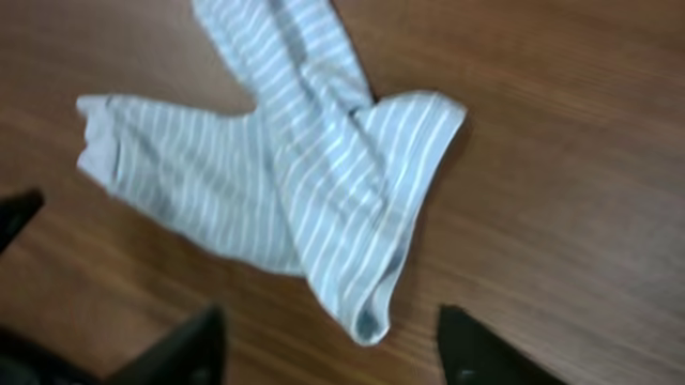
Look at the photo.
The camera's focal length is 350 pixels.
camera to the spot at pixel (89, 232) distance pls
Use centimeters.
30.4 cm

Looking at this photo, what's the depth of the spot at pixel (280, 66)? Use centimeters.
23.8 cm

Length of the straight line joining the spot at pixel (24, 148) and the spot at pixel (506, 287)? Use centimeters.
41.3 cm

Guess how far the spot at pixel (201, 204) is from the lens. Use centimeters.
27.5 cm

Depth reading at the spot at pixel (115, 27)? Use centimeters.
26.7 cm

